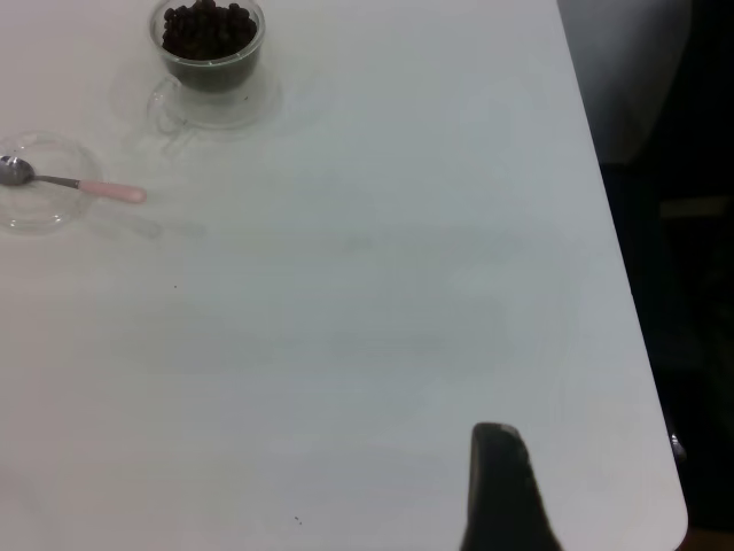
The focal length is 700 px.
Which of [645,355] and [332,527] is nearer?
[332,527]

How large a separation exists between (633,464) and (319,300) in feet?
0.766

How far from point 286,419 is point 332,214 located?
0.535ft

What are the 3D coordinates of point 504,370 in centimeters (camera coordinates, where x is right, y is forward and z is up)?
(9.8, 47.8, -6.0)

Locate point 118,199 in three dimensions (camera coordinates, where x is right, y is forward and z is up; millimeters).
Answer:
(-181, 525, 62)

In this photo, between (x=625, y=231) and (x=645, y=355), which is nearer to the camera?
(x=645, y=355)

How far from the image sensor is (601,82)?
87.7 cm

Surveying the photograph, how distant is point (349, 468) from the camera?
44.0cm

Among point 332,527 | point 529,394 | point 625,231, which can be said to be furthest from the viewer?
point 625,231

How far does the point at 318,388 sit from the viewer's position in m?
0.465

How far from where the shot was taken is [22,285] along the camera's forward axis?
19.20 inches

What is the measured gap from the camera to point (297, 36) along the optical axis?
0.615m

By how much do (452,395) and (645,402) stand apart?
0.424 feet

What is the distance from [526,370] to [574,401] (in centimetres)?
3.6

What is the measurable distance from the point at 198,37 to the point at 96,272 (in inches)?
7.84

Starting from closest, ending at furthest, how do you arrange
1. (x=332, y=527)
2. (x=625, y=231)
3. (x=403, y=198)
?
1. (x=332, y=527)
2. (x=403, y=198)
3. (x=625, y=231)

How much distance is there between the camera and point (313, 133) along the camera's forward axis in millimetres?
566

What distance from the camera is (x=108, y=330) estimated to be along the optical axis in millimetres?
477

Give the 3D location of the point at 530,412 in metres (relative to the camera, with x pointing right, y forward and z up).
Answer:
(0.112, 0.464, -0.086)

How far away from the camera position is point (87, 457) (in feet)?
1.429

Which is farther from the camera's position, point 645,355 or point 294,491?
point 645,355

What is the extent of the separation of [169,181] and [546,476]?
1.126ft

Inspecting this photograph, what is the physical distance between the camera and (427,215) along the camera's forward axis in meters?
0.535
